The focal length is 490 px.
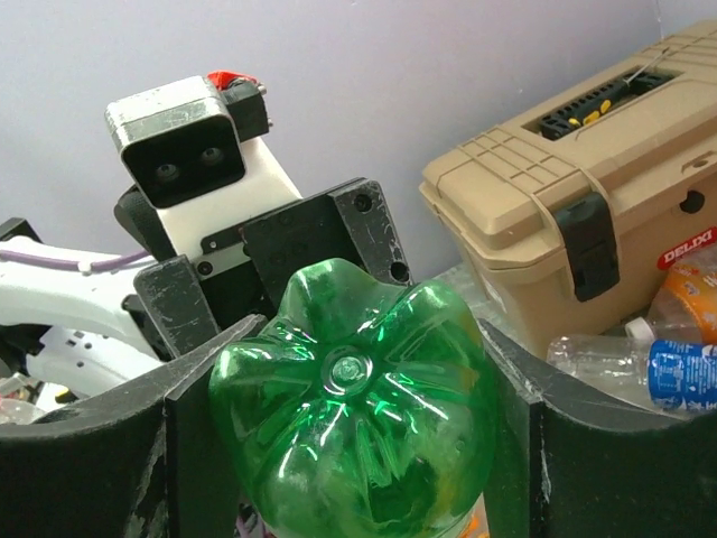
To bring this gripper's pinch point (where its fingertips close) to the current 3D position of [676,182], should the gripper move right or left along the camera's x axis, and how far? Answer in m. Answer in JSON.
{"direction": "right", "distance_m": 0.295}

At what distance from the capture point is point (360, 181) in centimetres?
21.5

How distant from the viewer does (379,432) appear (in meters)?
0.091

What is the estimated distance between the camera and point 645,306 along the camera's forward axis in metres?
0.546

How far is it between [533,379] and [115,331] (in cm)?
35.1

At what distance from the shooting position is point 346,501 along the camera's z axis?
0.088 meters

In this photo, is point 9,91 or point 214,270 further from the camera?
point 9,91

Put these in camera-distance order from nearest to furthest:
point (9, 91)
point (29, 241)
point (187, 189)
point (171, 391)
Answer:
1. point (171, 391)
2. point (187, 189)
3. point (29, 241)
4. point (9, 91)

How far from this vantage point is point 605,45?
70.8 centimetres

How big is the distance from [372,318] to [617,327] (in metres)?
0.538

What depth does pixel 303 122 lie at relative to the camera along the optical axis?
2.196 feet

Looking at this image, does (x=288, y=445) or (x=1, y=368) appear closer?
(x=288, y=445)

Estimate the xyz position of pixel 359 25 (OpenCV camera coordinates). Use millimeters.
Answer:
(2, -317, 629)

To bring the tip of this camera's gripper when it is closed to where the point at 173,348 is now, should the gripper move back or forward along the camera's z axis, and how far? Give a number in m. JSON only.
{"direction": "forward", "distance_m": 0.037}

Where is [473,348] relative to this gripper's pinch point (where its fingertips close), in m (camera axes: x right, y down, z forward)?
(0.021, -0.001, -0.048)

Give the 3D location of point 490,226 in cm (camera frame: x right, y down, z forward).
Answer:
(12.6, -4.0, 45.6)

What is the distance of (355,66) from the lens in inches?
25.60

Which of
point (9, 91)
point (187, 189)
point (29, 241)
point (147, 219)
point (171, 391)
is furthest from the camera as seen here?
point (9, 91)

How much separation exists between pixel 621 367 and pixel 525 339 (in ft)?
0.380

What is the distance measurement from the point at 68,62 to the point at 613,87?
0.650m

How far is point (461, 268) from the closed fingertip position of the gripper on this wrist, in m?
0.657

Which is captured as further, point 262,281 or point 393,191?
point 393,191

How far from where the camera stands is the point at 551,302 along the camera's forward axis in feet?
1.614

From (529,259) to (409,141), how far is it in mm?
332

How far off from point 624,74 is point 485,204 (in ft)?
0.924

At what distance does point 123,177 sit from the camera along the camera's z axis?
67.1cm

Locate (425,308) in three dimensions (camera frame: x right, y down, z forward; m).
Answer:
(0.014, 0.008, 0.102)
